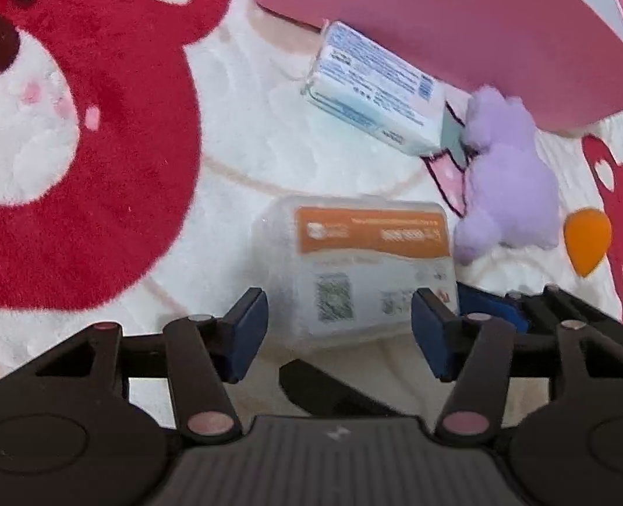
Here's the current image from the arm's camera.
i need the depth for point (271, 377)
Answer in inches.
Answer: 6.3 inches
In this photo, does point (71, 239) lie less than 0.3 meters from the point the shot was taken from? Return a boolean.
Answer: true
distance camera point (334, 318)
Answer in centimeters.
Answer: 14.9 centimeters
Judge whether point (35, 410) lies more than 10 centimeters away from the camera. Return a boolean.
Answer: false
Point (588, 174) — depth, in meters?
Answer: 0.326 meters
